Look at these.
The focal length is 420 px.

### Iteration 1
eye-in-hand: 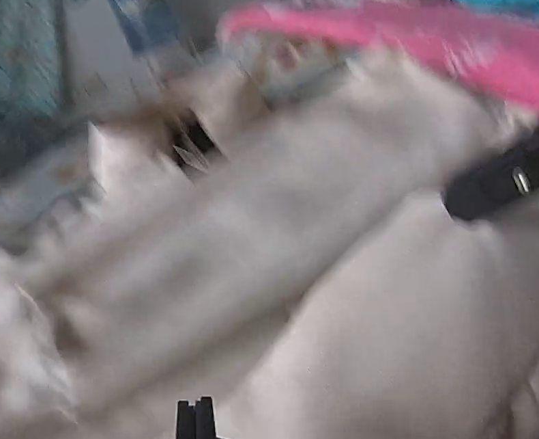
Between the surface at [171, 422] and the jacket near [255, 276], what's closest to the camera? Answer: the surface at [171, 422]
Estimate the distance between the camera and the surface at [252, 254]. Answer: about 25 centimeters
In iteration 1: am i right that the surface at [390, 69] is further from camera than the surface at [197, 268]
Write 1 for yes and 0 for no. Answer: 1
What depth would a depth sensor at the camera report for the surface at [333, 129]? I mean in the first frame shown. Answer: about 37 centimeters

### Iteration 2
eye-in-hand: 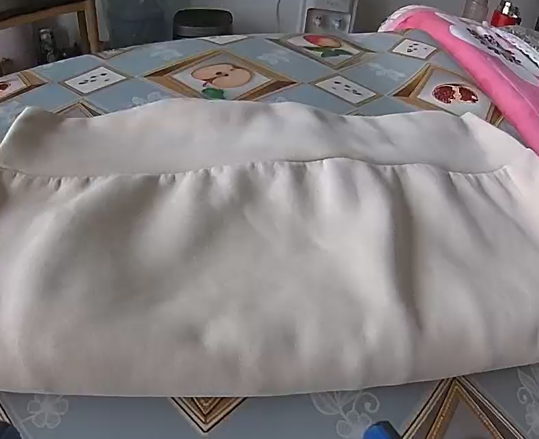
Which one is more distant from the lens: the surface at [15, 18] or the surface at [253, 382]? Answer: the surface at [15, 18]
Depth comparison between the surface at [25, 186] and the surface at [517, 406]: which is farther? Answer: the surface at [25, 186]
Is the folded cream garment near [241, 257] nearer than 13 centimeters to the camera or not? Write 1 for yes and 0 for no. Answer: 0
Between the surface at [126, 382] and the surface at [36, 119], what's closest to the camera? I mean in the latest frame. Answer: the surface at [126, 382]
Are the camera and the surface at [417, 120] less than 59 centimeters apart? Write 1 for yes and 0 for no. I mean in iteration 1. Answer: 1
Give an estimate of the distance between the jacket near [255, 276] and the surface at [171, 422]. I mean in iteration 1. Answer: about 9 centimeters
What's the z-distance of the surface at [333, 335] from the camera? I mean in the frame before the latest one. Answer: about 18 centimeters
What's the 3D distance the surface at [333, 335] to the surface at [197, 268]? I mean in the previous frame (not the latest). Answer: about 10 centimeters
